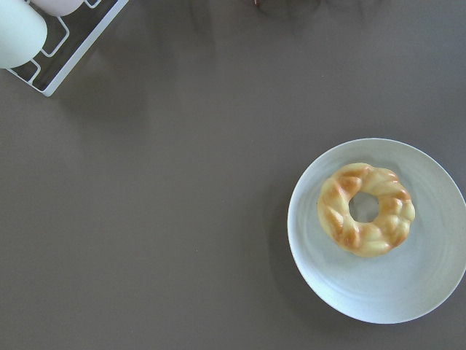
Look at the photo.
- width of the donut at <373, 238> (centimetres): 9.8
